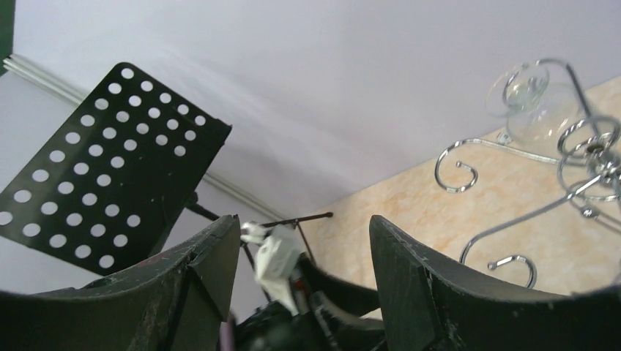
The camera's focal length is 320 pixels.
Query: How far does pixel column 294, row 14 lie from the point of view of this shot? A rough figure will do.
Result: 60 centimeters
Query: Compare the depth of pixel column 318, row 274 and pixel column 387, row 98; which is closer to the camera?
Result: Pixel column 318, row 274
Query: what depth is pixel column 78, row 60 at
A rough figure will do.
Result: 78 centimeters
